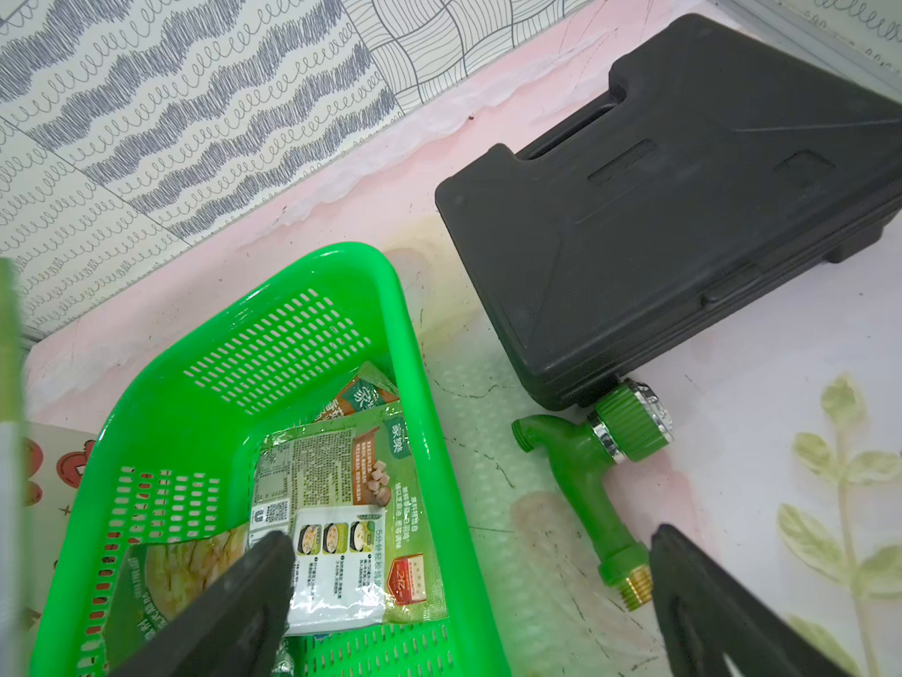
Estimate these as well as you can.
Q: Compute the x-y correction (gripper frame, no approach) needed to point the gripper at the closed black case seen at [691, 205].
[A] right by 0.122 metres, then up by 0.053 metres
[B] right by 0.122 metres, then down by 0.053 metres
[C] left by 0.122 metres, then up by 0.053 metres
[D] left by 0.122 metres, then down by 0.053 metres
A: [A] right by 0.122 metres, then up by 0.053 metres
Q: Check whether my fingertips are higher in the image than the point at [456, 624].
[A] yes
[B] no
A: [A] yes
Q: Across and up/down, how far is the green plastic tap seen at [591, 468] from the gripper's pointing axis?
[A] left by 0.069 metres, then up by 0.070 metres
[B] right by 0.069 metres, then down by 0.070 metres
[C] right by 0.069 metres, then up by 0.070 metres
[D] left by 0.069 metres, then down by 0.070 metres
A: [B] right by 0.069 metres, then down by 0.070 metres
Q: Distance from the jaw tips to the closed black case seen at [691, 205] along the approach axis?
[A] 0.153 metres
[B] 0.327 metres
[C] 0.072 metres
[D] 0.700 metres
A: [A] 0.153 metres
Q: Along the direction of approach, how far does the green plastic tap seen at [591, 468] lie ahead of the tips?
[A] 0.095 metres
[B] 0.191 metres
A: [A] 0.095 metres
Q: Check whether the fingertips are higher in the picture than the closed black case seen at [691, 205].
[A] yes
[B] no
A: [B] no
